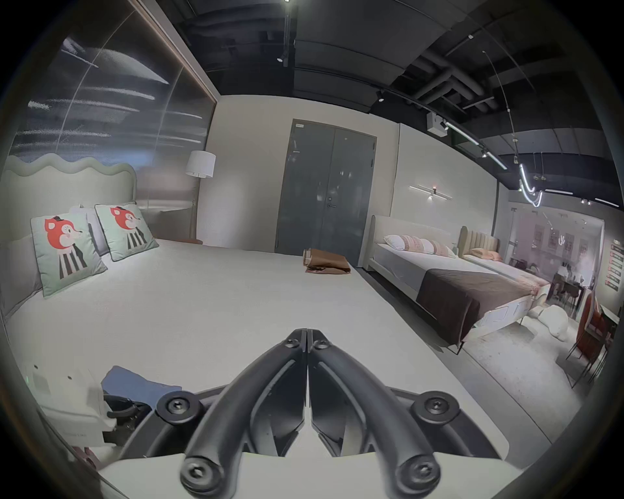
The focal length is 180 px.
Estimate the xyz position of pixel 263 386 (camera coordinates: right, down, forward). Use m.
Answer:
(-0.020, 0.055, 0.060)

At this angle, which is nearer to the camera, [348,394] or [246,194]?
[348,394]

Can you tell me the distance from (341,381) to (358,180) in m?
3.132

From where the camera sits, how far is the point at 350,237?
3076 millimetres

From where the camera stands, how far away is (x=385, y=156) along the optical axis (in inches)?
109.86

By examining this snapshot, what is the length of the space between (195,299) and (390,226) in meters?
2.928

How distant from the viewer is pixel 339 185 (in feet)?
9.327

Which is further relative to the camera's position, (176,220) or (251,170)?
(251,170)

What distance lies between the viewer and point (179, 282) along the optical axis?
657 mm

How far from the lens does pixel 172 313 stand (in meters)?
0.455

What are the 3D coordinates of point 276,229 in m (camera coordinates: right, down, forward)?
(-0.575, -0.332, 2.907)

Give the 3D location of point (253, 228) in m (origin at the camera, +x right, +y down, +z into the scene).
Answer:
(-0.935, -0.352, 2.835)

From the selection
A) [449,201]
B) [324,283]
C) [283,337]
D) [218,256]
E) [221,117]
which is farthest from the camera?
[449,201]

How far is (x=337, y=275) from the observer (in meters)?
1.062

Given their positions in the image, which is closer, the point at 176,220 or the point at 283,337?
the point at 283,337

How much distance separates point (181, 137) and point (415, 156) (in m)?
3.798

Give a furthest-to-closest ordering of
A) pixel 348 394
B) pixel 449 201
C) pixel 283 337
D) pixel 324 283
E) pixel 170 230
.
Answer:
pixel 449 201, pixel 170 230, pixel 324 283, pixel 283 337, pixel 348 394

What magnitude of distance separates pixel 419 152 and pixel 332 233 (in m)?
2.329

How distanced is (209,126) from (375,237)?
336.3 cm

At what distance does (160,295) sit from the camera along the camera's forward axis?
523mm

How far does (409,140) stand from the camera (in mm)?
2734

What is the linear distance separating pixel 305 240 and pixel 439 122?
3599 millimetres

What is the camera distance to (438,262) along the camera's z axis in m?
1.986
